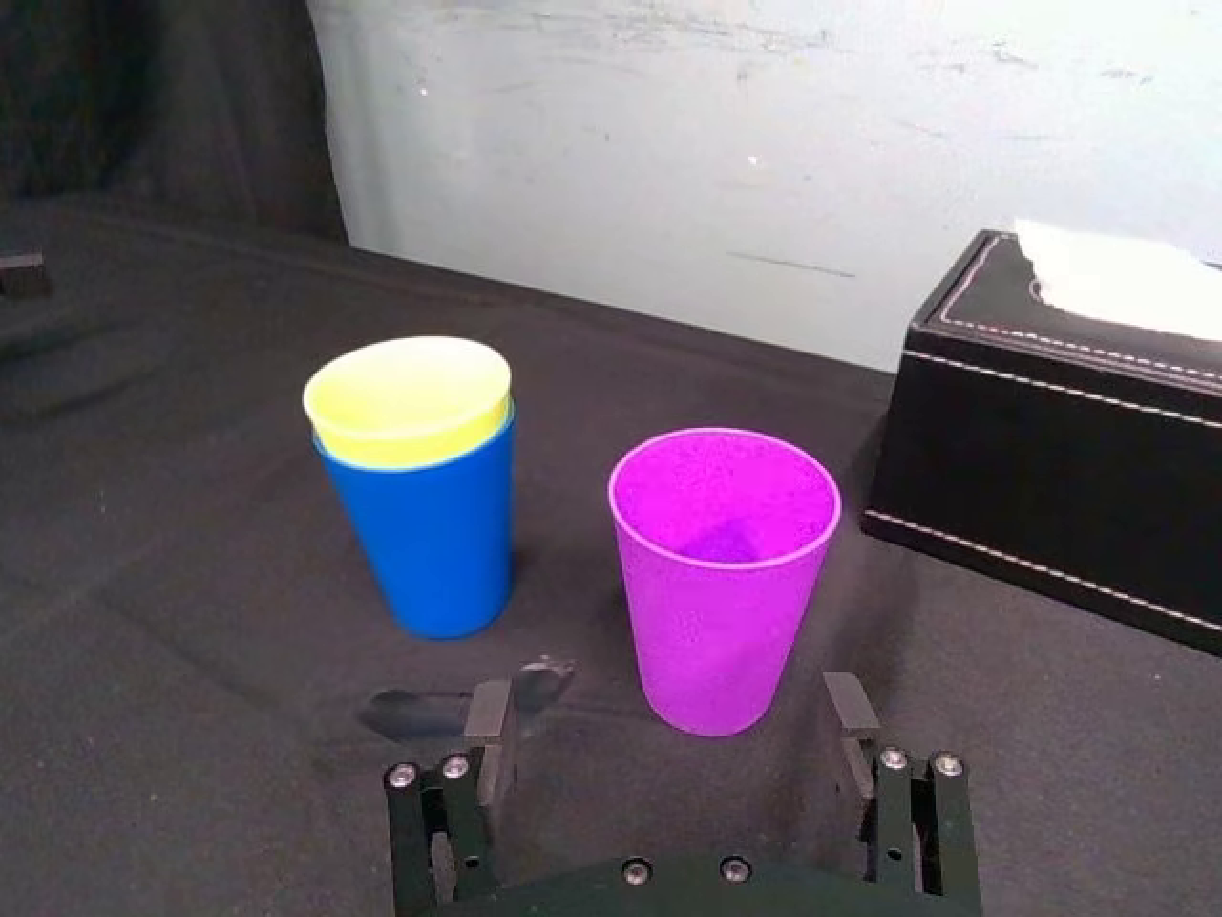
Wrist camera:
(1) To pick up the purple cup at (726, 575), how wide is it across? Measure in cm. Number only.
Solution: 5.5
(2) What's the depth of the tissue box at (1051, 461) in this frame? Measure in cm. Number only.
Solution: 25.9
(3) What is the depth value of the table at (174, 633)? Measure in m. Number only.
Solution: 0.274
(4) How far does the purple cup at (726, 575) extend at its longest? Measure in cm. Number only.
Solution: 9.2
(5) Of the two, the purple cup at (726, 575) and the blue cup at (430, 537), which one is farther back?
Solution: blue cup
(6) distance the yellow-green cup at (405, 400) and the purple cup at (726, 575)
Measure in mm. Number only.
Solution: 134
